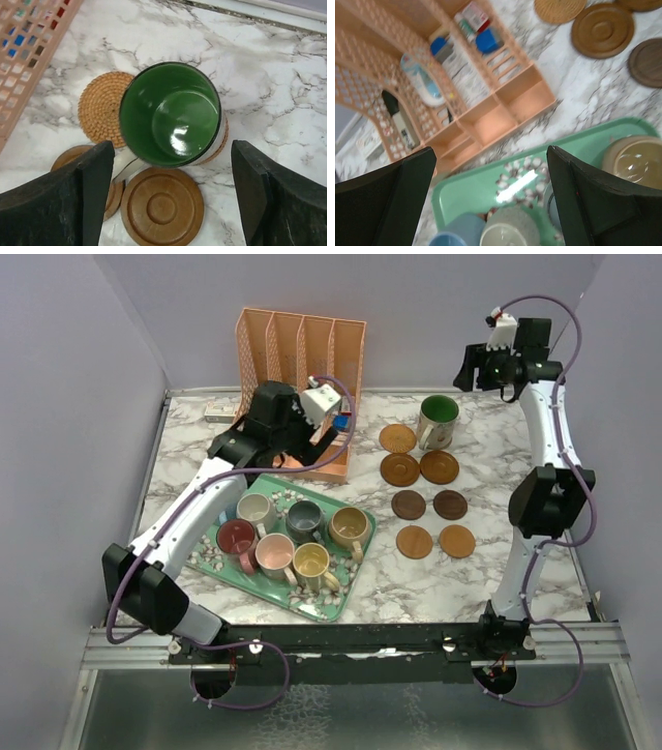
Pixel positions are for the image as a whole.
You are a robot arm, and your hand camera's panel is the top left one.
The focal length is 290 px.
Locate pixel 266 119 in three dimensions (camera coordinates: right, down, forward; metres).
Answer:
(0.135, -0.004, 0.363)

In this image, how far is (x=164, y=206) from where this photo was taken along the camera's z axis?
0.376 m

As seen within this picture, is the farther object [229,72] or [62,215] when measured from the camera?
[229,72]

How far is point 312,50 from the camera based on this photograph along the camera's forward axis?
356 mm

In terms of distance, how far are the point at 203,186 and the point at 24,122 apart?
0.278m

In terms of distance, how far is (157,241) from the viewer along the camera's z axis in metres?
0.374

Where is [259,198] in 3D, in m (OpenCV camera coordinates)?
(0.033, 0.026, 0.096)

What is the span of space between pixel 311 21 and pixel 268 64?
0.271ft

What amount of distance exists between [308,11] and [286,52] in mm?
64

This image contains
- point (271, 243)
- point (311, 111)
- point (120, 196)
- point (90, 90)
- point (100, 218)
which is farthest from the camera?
point (90, 90)

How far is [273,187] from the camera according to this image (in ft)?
0.281

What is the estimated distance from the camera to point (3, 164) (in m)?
0.438

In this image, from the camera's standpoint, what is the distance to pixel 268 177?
9.1 centimetres

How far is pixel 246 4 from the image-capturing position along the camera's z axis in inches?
15.02

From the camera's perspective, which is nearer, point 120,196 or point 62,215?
point 62,215

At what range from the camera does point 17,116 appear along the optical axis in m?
0.433

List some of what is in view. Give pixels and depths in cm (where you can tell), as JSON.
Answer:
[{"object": "mostly hidden coaster", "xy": [224, 145]}, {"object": "green mug", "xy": [170, 116], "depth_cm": 37.8}]

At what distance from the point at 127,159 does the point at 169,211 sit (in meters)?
0.086
